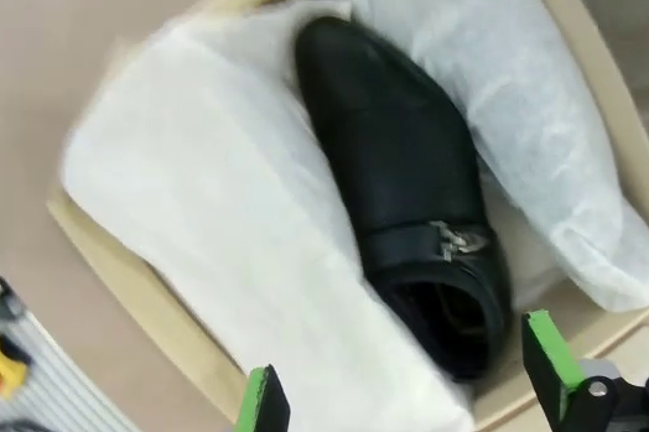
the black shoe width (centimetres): 9.0
